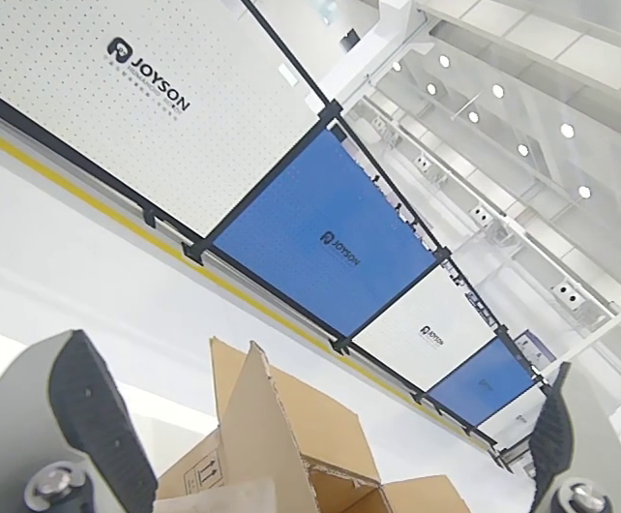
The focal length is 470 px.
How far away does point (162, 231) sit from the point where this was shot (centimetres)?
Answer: 268.2
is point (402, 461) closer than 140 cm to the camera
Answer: nope
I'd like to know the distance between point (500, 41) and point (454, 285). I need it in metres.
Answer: 4.355
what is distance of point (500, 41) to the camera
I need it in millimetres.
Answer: 6466
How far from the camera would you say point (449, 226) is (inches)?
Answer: 275.2
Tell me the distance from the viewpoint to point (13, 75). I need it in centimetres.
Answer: 205.9
